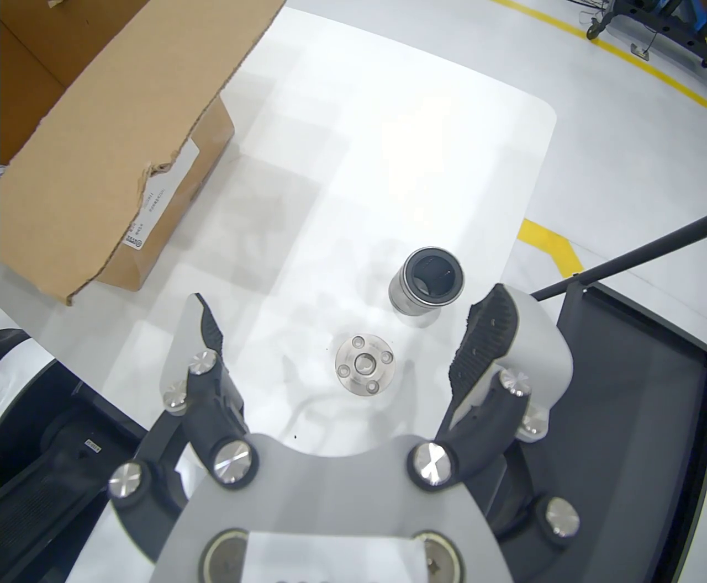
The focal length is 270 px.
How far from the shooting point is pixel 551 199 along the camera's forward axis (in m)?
1.031

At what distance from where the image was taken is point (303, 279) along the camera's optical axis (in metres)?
0.291

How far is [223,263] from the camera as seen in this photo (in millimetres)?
298

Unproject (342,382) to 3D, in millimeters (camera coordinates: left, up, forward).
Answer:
(0, -93, 245)

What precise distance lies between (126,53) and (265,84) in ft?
0.797

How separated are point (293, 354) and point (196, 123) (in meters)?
0.211

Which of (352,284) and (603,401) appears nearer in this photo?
(352,284)

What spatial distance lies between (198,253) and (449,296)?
0.271 meters

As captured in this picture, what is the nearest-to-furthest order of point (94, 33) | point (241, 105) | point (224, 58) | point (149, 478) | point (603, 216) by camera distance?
point (149, 478)
point (224, 58)
point (94, 33)
point (241, 105)
point (603, 216)

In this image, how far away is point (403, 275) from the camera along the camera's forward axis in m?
0.218

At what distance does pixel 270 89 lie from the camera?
360 mm

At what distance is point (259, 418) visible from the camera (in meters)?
0.257

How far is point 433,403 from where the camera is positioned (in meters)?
0.257

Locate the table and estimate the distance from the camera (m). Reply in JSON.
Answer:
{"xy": [386, 167], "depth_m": 0.324}

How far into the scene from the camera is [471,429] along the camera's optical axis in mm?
66

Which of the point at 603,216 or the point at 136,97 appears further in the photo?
the point at 603,216

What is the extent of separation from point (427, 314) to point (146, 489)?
0.258 m

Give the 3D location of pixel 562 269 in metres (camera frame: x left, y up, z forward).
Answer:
(-0.835, 0.050, 0.947)
